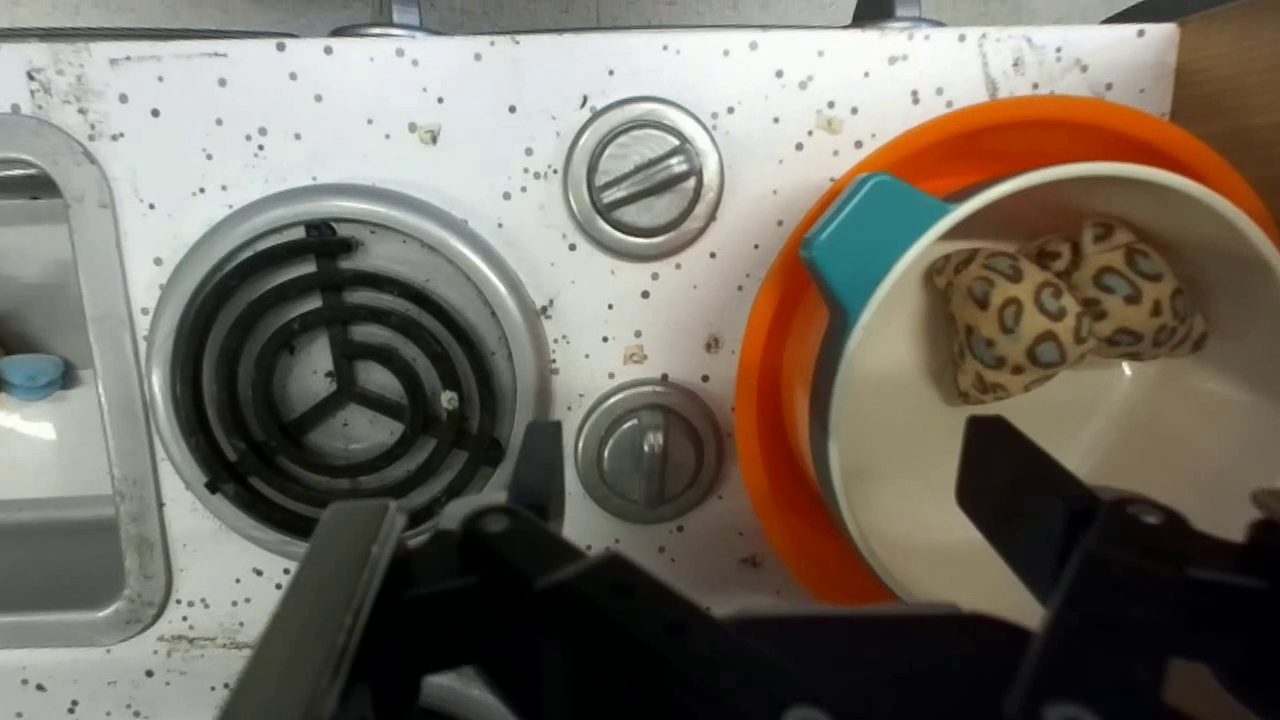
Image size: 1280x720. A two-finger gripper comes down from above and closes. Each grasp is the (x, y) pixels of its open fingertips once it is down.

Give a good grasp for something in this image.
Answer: [[550, 179], [758, 160]]

